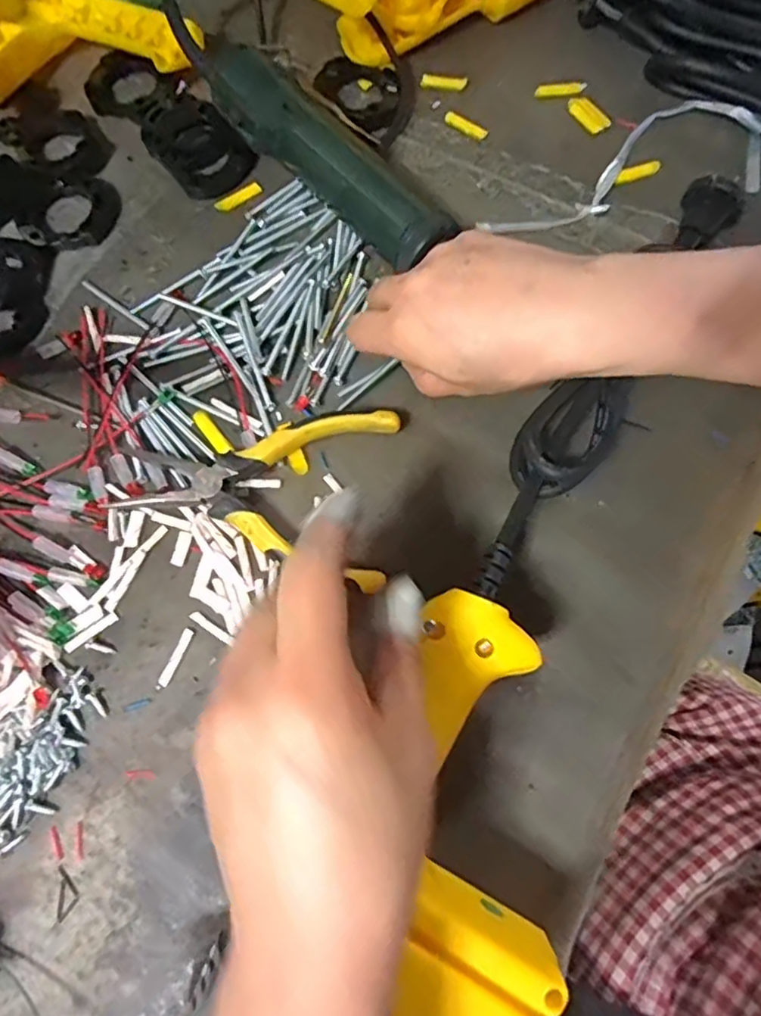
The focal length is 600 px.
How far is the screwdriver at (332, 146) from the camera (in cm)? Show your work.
Edges: (209, 53), (432, 247)
Real span across the view ≈ 17.6 cm
Apparent span = √((432 - 209)² + (247 - 53)²) = 296 px
Distance from the camera = focal length · real span / apparent span = 600 · 17.6 / 296 = 35.7 cm
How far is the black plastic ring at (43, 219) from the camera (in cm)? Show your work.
Edges: (16, 222), (122, 206)
Real span across the view ≈ 6.8 cm
Apparent span = √((122 - 16)² + (222 - 206)²) = 107 px
Distance from the camera = focal length · real span / apparent span = 600 · 6.8 / 107 = 38.1 cm
